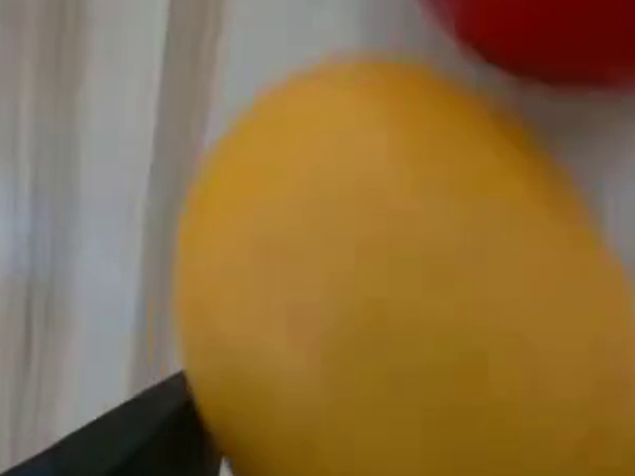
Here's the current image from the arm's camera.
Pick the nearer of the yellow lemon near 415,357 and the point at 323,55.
the yellow lemon near 415,357
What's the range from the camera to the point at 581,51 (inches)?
approx. 3.0 in
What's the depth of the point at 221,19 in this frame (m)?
approx. 0.132 m
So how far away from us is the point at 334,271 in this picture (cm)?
approx. 7.0 cm
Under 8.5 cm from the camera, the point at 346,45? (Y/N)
N
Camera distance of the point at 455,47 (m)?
approx. 0.115 m
